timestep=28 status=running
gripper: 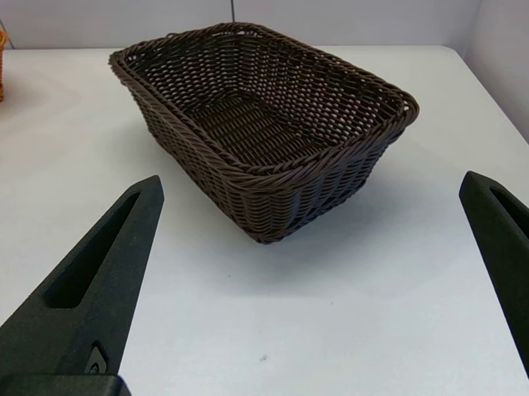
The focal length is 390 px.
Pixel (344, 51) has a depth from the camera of 635 mm.
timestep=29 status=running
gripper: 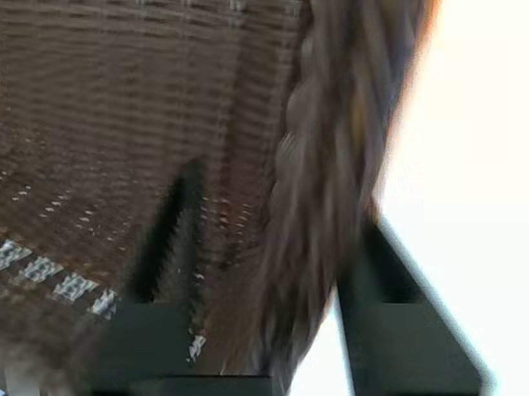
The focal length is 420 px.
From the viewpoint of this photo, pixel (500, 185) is 243 mm away.
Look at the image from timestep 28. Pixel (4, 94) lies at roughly 564 mm from the camera.
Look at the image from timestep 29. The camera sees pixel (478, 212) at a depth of 251 mm.
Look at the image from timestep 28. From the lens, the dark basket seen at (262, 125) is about 454 mm away.
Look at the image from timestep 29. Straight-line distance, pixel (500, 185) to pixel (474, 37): 80 mm.
